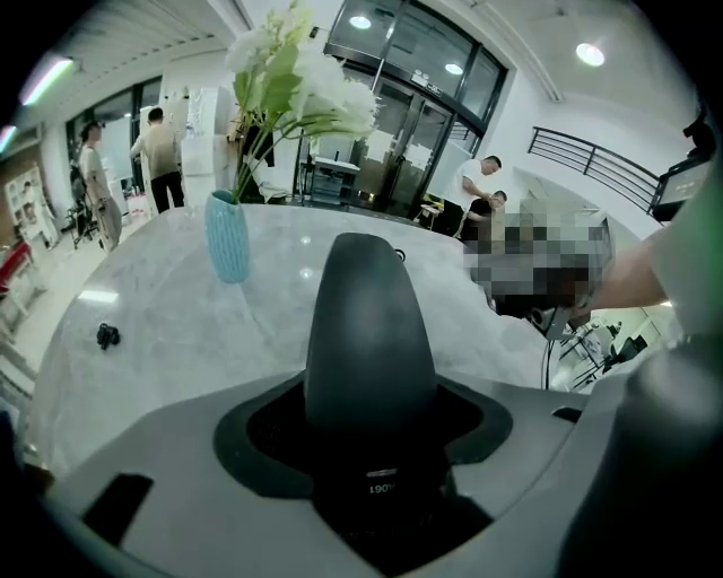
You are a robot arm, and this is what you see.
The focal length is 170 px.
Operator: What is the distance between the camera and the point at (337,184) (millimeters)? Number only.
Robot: 2796
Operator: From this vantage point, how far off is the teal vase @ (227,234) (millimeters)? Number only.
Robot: 165
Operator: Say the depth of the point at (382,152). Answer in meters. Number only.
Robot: 2.61
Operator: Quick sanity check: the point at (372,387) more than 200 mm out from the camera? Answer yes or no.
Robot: No
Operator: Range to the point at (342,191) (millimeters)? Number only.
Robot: 2907
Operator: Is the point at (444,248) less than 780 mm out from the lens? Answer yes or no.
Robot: Yes
